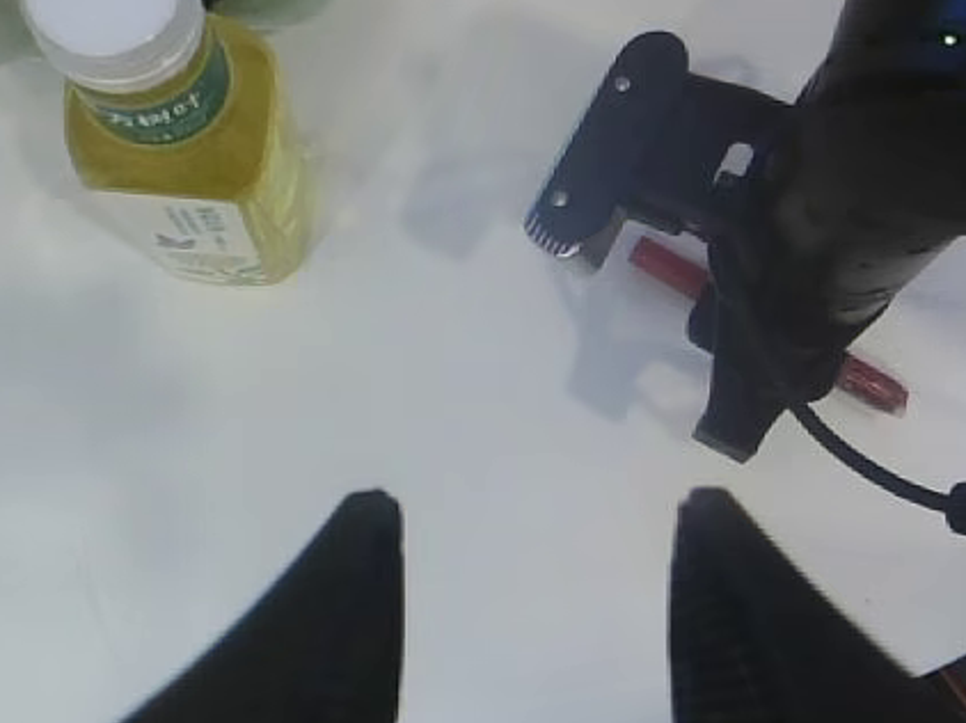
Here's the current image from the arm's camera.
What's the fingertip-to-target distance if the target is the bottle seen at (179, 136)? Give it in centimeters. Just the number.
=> 23.4
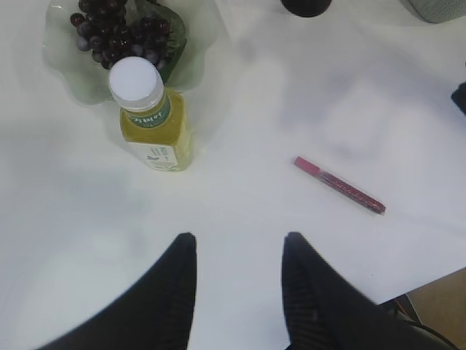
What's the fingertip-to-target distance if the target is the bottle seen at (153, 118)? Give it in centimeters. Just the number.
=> 21.9
